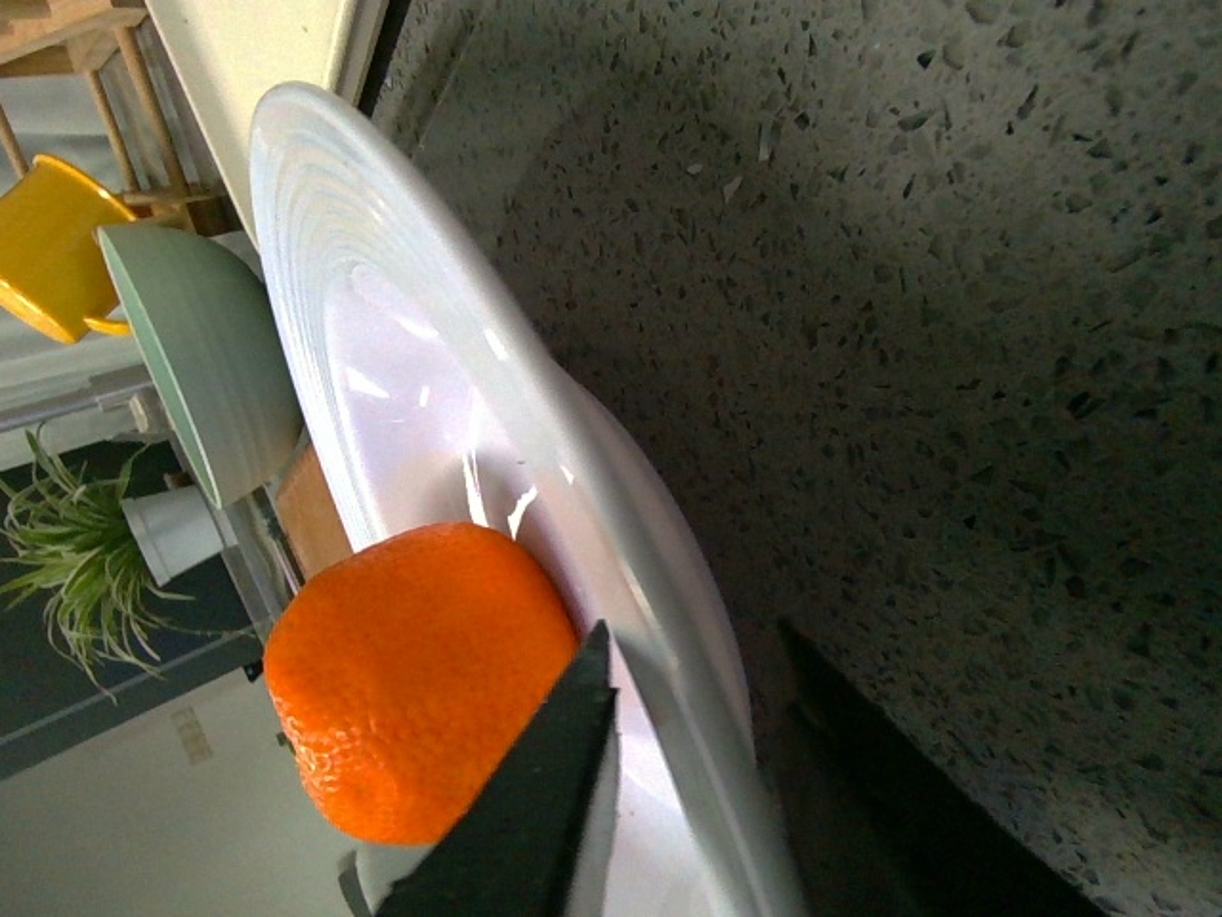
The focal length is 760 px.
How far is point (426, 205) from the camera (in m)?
0.07
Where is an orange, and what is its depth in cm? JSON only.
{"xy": [417, 654], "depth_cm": 15.0}
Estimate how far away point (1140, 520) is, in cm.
7.2
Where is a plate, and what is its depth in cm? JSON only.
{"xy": [443, 415], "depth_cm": 18.6}
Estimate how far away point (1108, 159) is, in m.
0.06
